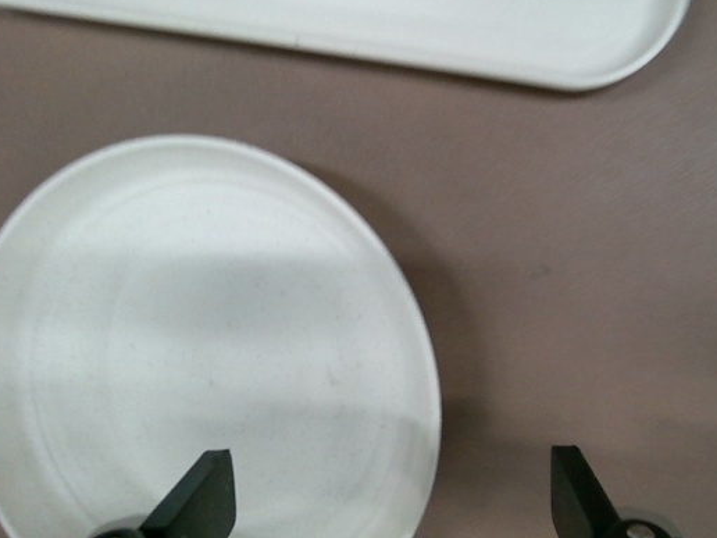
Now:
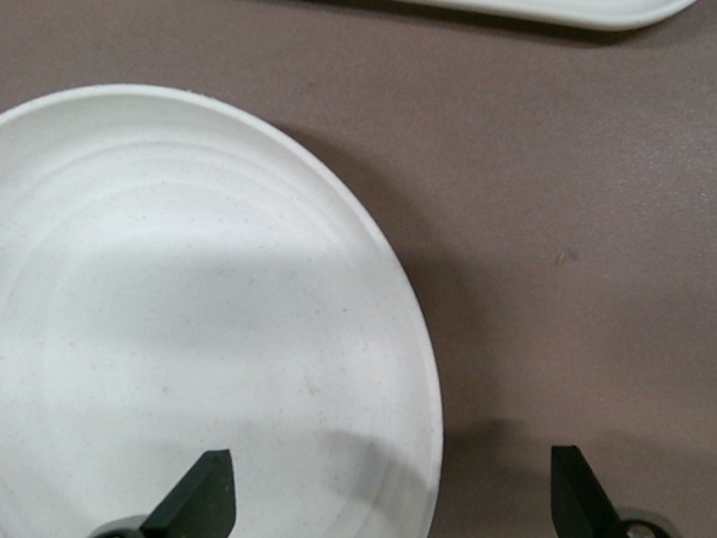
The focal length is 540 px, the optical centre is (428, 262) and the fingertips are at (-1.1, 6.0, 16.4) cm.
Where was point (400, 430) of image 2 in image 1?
[406, 414]
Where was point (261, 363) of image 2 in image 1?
[291, 360]
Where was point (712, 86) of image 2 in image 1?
[658, 133]
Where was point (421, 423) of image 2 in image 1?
[423, 408]
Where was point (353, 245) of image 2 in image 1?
[366, 262]
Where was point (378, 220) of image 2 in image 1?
[386, 241]
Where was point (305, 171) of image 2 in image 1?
[325, 204]
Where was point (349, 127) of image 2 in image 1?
[361, 165]
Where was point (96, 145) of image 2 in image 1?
[153, 182]
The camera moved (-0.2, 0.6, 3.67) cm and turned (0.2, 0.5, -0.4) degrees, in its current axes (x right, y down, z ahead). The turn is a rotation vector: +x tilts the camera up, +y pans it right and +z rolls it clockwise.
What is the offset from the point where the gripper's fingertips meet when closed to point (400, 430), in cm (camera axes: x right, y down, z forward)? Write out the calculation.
Match in image 1: (406, 414)
Lens distortion: small
Corrected for the turn = (406, 414) rotated by (-0.2, -0.5, 0.4) degrees = (400, 416)
Shift in y = 416 - 430 = -14 px
Pixels from centre = 416 - 262 = 154 px
Depth = (focal length * move down - pixels from centre * move ahead) / shift = (540 * 0.6 - 154 * 3.67) / (-14) = (324 - 565.18) / (-14) = -241.18 / (-14) = 17.2 cm
Right of the camera = (x - centre x) * depth / focal length = (400 - 428) * 17.2 / 540 = -0.9 cm
Down from the camera = (y - centre y) * depth / focal length = (430 - 262) * 17.2 / 540 = 5.4 cm
Offset = (right, down, depth) - fingertips = (-0.9, 5.4, 17.2) - (-1.1, 6.0, 16.4) = (0.2, -0.6, 0.8) cm
Between the fingers? maybe
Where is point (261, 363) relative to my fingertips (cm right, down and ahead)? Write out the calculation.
Match in image 1: (291, 360)
Lens distortion: small
Corrected for the turn = (291, 360) rotated by (-0.2, -0.5, 0.4) degrees = (285, 361)
Shift in x = 285 - 261 = 24 px
Pixels from centre = 285 - 428 = -143 px
Depth = (focal length * move right - pixels from centre * move ahead) / shift = (540 * (-0.2) - (-143) * 3.67) / 24 = (-108 - (-524.81)) / 24 = 416.81 / 24 = 17.4 cm
Right of the camera = (x - centre x) * depth / focal length = (261 - 428) * 17.4 / 540 = -5.4 cm
Down from the camera = (y - centre y) * depth / focal length = (363 - 262) * 17.4 / 540 = 3.3 cm
Offset = (right, down, depth) - fingertips = (-5.4, 3.3, 17.4) - (-1.1, 6.0, 16.4) = (-4.3, -2.7, 1.0) cm
Between the fingers? no
